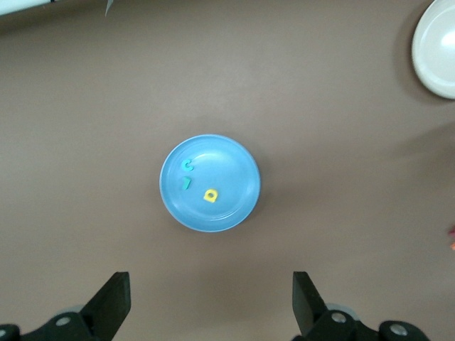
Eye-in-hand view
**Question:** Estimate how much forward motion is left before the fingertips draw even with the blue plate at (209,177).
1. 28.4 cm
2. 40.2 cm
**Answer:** 2

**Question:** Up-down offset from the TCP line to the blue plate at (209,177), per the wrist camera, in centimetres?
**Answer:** up by 2.0 cm

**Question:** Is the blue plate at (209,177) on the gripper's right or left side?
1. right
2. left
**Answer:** 2

